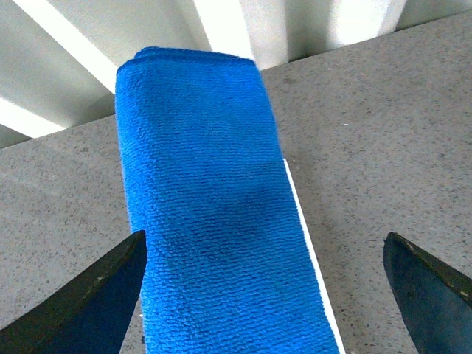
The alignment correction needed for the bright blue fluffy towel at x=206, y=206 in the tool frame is 24 mm left and 22 mm down.
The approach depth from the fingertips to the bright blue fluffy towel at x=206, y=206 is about 54 mm.
